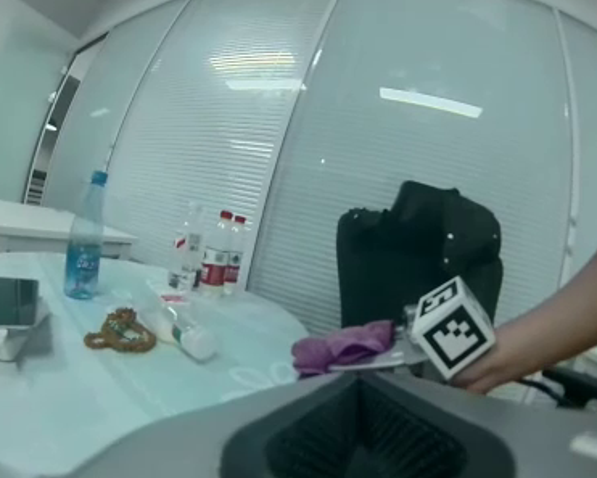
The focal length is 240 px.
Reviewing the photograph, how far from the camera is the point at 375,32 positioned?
0.855m

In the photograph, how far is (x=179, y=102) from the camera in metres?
1.141

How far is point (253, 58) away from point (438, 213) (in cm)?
108.8

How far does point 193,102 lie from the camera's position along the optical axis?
3.627 feet

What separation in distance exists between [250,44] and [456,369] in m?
1.457

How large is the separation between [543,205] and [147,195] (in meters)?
1.679

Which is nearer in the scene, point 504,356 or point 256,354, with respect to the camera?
point 504,356

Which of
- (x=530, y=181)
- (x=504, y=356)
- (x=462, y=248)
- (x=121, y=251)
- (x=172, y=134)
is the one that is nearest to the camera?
(x=504, y=356)

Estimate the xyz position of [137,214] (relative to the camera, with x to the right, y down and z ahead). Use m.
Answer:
(-0.797, -0.124, 1.137)

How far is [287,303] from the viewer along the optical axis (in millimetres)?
840

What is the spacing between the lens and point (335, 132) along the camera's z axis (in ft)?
2.809

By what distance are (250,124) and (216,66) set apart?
18.37 inches

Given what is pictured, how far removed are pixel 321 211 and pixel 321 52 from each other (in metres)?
0.722

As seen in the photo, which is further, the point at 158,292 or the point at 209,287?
the point at 209,287

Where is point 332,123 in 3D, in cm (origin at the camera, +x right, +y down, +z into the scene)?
(11.5, -43.7, 86.4)

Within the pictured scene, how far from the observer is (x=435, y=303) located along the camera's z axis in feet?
0.766

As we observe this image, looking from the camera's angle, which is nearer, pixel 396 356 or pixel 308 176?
pixel 396 356

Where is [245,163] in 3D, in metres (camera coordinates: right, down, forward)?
(-0.214, -0.299, 0.960)

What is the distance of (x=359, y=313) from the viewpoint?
54.5cm

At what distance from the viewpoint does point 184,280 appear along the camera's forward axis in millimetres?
606

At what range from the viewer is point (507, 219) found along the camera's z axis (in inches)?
25.21

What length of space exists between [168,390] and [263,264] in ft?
2.143

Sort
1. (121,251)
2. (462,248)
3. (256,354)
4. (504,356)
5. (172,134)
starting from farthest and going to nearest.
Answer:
(172,134), (121,251), (462,248), (256,354), (504,356)
